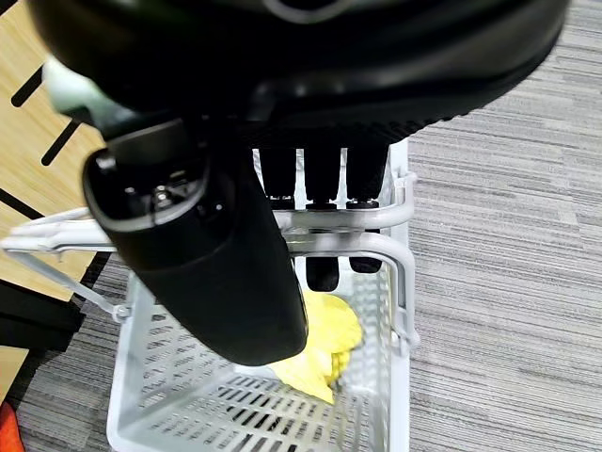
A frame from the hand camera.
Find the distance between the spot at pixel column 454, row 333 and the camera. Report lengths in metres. 0.582 m
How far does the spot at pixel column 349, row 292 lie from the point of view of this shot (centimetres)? 48.0 cm
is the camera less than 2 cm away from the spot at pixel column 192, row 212 No
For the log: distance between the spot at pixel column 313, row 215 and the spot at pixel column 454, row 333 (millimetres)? 602 mm
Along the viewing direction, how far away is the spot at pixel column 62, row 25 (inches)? 1.6 in
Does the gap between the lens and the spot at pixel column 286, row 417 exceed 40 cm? No
